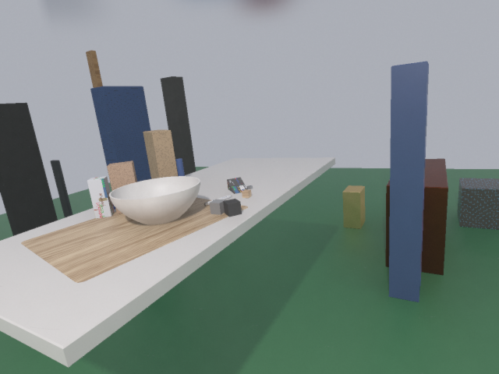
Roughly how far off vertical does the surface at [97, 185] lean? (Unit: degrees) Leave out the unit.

0

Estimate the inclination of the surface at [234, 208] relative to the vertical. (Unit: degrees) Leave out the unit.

0

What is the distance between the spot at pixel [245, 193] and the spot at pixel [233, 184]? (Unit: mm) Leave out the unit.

107

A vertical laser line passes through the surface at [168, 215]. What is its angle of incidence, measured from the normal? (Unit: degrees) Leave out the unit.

45

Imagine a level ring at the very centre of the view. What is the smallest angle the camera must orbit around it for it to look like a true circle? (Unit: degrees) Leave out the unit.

76

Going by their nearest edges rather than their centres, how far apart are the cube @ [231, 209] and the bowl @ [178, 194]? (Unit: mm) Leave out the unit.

65

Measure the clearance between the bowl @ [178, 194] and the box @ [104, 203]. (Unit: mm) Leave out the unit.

47

